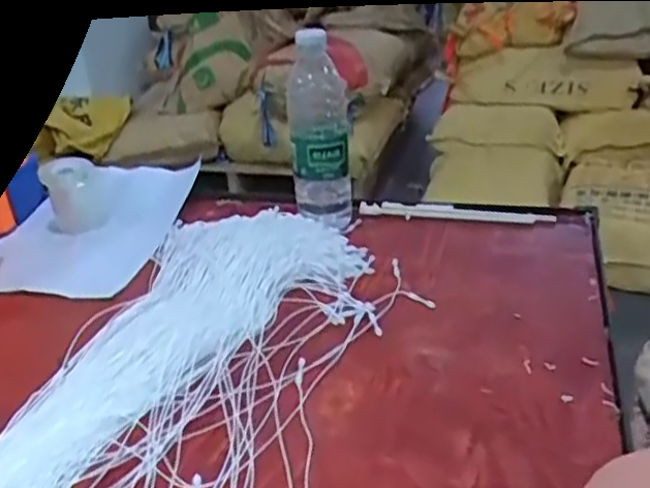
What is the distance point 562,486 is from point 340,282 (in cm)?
29.7

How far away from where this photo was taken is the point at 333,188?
0.81 meters

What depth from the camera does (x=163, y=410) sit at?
0.52 meters

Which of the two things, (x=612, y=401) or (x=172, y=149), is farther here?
(x=172, y=149)

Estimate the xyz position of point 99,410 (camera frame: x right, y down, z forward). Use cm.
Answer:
(-16.9, 12.5, 51.8)

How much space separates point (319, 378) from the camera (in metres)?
0.55

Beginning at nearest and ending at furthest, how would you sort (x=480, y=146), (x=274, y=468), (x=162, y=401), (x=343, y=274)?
(x=274, y=468) → (x=162, y=401) → (x=343, y=274) → (x=480, y=146)

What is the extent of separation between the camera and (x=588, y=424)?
0.48m

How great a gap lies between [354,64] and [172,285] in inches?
82.05

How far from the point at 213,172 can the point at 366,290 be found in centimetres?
226.4

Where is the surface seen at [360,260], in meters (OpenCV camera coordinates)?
(0.036, 0.017, 0.713)

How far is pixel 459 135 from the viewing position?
2.80 meters

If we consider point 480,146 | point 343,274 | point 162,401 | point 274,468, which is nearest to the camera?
point 274,468

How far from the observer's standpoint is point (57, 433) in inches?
19.60

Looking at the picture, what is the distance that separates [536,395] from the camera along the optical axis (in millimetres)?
511

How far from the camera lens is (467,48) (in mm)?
2830

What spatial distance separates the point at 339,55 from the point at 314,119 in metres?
1.95

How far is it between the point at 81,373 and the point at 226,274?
16.8cm

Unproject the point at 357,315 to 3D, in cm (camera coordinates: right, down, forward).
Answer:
(2.9, 6.5, 62.2)

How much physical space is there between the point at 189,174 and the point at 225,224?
178 millimetres

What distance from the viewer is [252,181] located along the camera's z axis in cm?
282.6

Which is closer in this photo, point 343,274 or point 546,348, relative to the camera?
point 546,348
